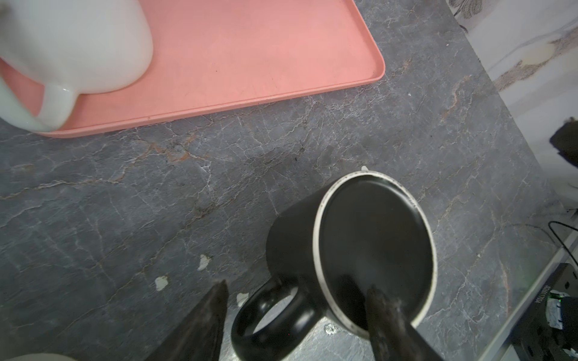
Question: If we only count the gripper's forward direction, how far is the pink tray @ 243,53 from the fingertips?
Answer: 19.7 cm

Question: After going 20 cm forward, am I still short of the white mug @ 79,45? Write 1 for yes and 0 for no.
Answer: 0

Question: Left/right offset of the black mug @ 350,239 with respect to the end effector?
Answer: right by 2.9 cm

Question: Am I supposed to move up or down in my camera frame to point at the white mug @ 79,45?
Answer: up

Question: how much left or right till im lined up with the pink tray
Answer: left by 5.4 cm

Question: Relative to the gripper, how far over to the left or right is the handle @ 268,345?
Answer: left by 1.2 cm

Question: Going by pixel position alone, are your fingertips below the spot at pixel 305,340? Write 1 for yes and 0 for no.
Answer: 0

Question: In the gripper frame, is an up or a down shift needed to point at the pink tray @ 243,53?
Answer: up

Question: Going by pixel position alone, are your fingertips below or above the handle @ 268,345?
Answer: above

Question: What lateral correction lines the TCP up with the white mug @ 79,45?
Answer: left by 13.3 cm

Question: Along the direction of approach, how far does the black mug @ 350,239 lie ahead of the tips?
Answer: 1.8 cm

